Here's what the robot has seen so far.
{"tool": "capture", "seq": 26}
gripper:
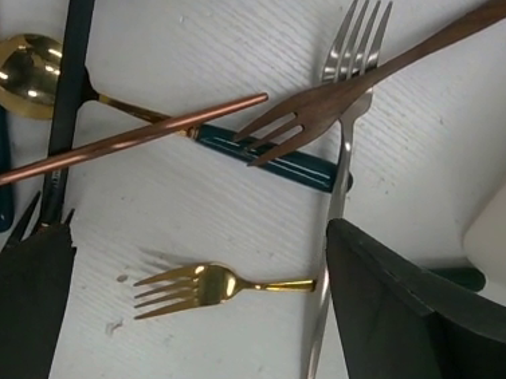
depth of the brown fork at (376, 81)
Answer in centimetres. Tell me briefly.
Approximately 26.4 centimetres.
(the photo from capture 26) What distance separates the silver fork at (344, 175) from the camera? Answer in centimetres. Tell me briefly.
Looks like 27.3 centimetres.
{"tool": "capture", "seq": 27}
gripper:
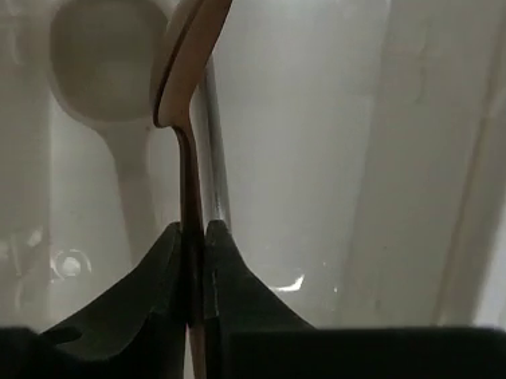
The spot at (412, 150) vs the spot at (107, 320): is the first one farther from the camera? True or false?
true
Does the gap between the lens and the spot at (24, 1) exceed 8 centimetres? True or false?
true
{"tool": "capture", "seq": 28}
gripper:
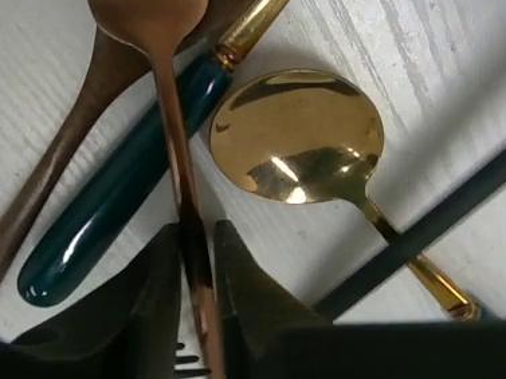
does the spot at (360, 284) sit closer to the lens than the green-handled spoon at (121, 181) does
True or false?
false
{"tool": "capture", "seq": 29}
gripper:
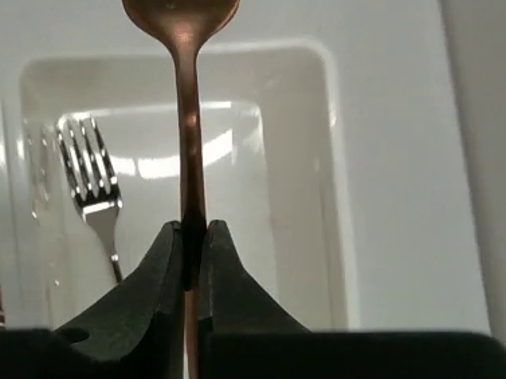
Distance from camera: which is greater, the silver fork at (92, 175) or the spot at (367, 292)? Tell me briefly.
The spot at (367, 292) is further.
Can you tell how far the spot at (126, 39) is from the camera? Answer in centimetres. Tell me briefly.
Its depth is about 30.3 centimetres.
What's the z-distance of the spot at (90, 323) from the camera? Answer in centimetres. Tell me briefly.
Approximately 7.8 centimetres.
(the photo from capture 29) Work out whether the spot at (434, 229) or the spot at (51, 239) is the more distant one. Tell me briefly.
That would be the spot at (434, 229).
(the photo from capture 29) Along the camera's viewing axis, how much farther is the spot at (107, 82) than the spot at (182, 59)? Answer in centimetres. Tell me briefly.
Around 12.7 centimetres deeper.
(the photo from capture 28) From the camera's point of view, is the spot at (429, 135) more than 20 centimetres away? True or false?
false
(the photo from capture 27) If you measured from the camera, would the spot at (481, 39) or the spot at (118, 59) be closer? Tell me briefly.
Pretty sure it's the spot at (481, 39).
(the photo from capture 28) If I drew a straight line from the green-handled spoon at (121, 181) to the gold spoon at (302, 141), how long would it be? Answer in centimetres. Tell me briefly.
Just about 4.7 centimetres.
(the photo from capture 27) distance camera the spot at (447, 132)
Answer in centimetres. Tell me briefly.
Approximately 14.1 centimetres.
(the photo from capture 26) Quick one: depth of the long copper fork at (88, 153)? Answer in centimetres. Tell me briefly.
The depth is 24.7 centimetres.
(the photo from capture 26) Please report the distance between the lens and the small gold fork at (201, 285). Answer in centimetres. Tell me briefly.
Roughly 28.1 centimetres from the viewpoint.
